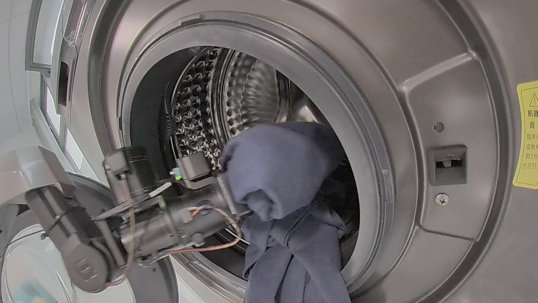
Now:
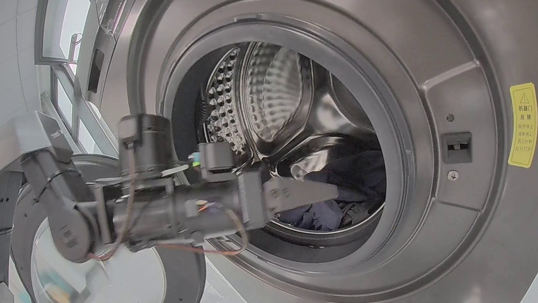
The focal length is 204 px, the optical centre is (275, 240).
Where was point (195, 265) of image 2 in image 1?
[166, 289]
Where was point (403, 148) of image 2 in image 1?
[379, 168]
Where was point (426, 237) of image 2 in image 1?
[408, 269]
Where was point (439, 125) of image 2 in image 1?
[425, 137]
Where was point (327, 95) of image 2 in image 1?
[305, 107]
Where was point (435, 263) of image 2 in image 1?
[420, 296]
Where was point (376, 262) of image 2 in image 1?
[352, 293]
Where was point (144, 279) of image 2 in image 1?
out of view
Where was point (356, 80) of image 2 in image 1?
[317, 84]
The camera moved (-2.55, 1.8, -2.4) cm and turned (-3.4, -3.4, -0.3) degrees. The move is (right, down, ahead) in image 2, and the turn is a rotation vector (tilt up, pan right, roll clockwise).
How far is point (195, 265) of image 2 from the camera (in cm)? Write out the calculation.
Match in image 1: (166, 289)
Lens distortion: too large to triangulate
Depth ≈ 38.5 cm
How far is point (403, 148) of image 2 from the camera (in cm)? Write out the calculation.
Match in image 1: (379, 168)
Lens distortion: too large to triangulate
Depth ≈ 12.4 cm
